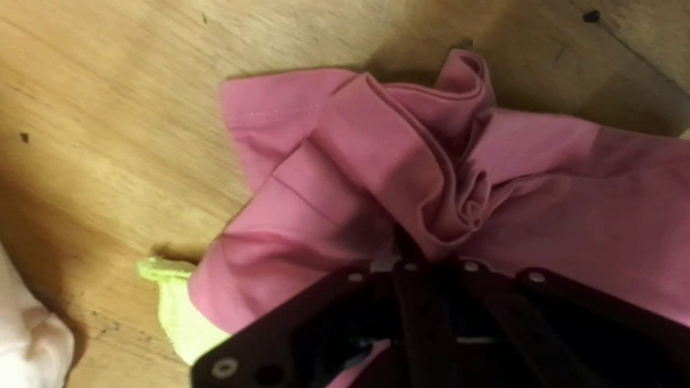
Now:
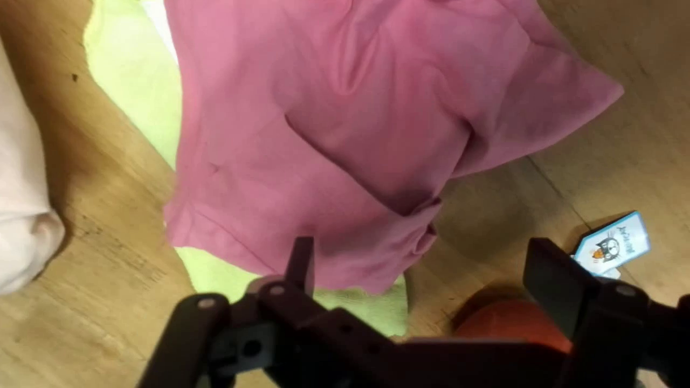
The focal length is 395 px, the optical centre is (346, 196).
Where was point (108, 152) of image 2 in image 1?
[97, 227]
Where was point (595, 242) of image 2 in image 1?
out of view
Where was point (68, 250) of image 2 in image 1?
[87, 355]
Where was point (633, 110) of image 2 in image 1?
out of view
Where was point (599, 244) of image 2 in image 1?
out of view
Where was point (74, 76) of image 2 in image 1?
[23, 137]
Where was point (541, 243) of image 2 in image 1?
on the gripper
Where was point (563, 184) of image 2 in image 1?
out of view
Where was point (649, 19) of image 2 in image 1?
out of view
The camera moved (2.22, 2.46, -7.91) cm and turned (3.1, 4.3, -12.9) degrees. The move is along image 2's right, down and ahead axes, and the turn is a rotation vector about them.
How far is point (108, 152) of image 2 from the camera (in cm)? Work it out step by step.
In image 1: (97, 227)
Lens distortion: small
Corrected for the turn = (97, 227) rotated by (-3.1, -4.3, 12.9) degrees = (50, 188)
Shift in x = 50 - 108 = -58 px
Pixels from centre = 50 - 346 = -296 px
Depth = (focal length * move right - pixels from centre * move ahead) / shift = (395 * 2.22 - (-296) * (-7.91)) / (-58) = (876.9 - 2341.36) / (-58) = -1464.46 / (-58) = 25.2 cm
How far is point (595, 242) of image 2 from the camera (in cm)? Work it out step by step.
In image 1: out of view, so can't triangulate
Depth by eye ≈ 26.1 cm
